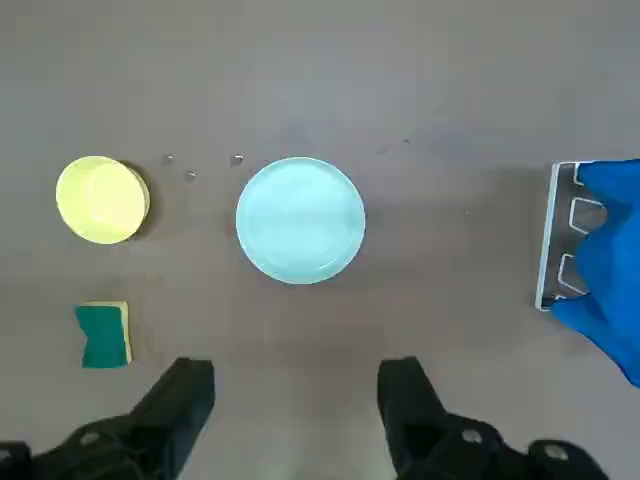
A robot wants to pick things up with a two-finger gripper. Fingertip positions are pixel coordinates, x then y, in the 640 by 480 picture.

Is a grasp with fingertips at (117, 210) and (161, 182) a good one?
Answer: Yes

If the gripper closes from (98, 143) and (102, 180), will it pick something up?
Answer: Yes

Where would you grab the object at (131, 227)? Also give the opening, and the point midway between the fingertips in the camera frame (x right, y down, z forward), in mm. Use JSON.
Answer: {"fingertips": [[67, 228], [106, 206]], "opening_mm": 69, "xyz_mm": [-338, -38, 549]}

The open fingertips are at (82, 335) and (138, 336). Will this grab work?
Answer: Yes

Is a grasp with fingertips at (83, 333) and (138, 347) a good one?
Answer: Yes

